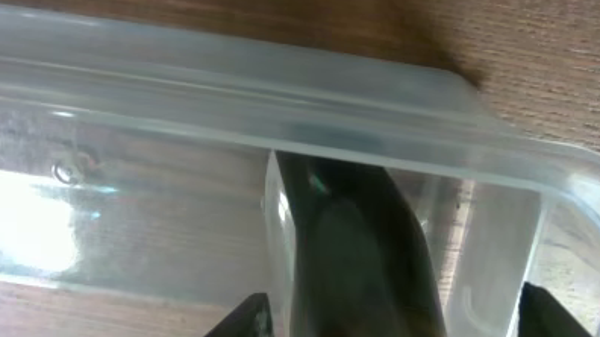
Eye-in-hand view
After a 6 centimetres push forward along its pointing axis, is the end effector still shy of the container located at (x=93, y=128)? yes
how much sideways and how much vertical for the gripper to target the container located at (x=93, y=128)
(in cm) left: 10.4 centimetres; up: 0.1 centimetres
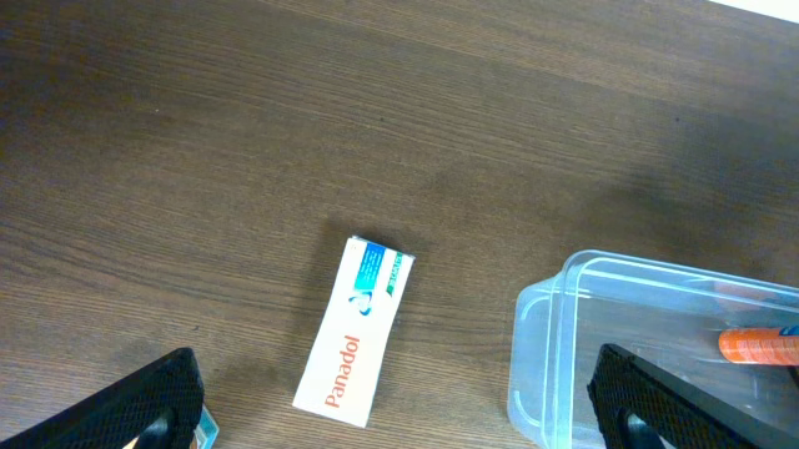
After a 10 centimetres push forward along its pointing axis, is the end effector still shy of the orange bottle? yes
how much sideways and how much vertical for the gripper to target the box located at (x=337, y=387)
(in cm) left: 4.2 centimetres; down: 14.5 centimetres
